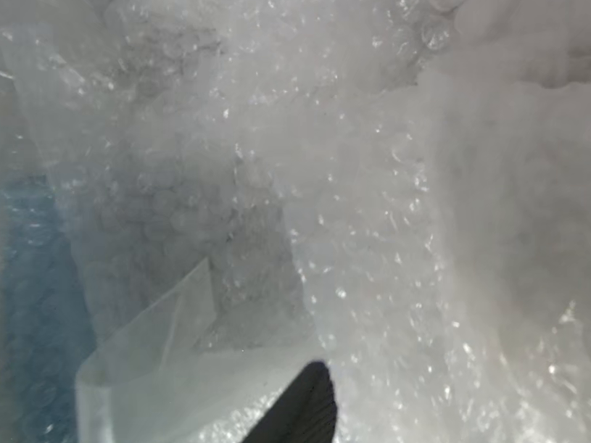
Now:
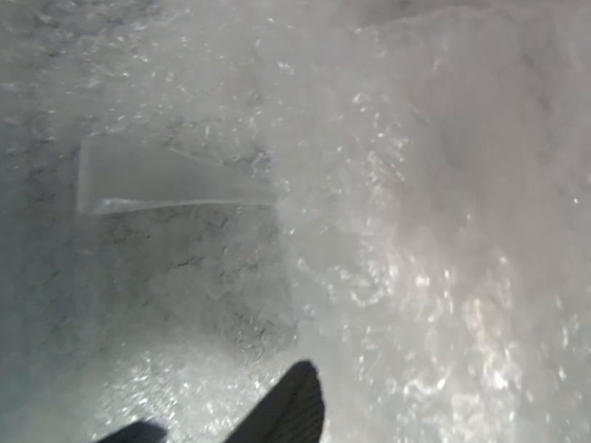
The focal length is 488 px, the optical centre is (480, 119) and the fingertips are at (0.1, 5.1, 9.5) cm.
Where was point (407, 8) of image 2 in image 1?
[456, 17]
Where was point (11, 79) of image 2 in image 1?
[106, 125]
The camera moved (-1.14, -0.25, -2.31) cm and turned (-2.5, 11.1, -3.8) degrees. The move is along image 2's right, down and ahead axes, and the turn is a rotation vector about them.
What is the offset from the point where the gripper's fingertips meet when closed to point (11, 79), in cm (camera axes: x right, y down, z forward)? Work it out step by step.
Same point in image 1: (106, 125)
Lens distortion: small
Corrected for the turn = (106, 125) rotated by (2.5, -11.1, 3.8) degrees = (-72, 69)
Parallax in x = -72 − 11 = -83 px
Pixels from centre = -72 − 480 = -552 px
Depth = (focal length × move right − pixels from centre × move ahead) ÷ parallax = (488 × (-1.14) − (-552) × (-2.31)) ÷ (-83) = (-556.32 − 1275.12) ÷ (-83) = -1831.44 ÷ (-83) = 22.1 cm
Right of the camera = (x − centre x) × depth ÷ focal length = (11 − 480) × 22.1 ÷ 488 = -21.2 cm
Down from the camera = (y − centre y) × depth ÷ focal length = (79 − 119) × 22.1 ÷ 488 = -1.8 cm
Offset = (right, down, depth) − fingertips = (-21.2, -1.8, 22.1) − (0.1, 5.1, 9.5) = (-21.3, -6.9, 12.6) cm
Is that point where the fingertips would close? no
